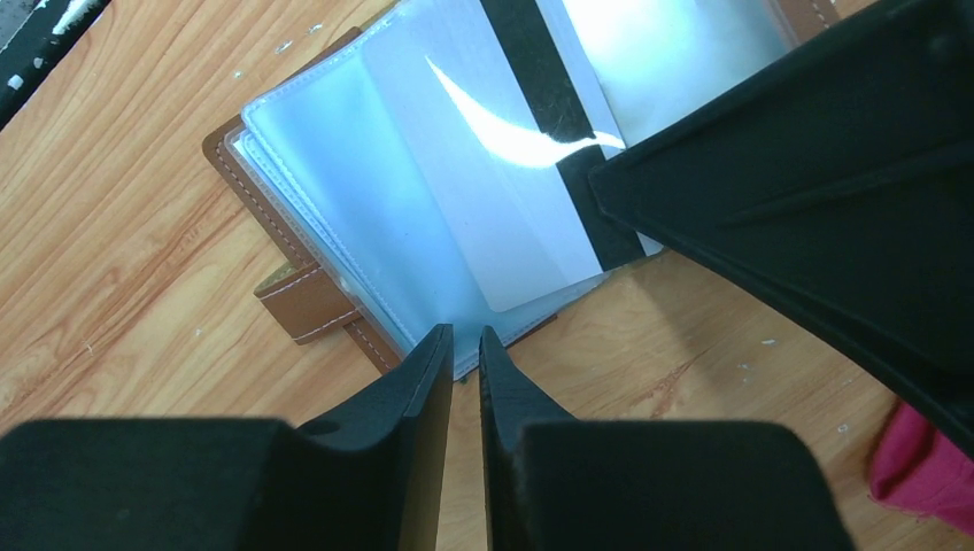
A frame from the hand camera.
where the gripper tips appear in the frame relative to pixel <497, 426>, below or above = Above.
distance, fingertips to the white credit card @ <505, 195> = 0.04 metres.
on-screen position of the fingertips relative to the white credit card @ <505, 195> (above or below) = Below.
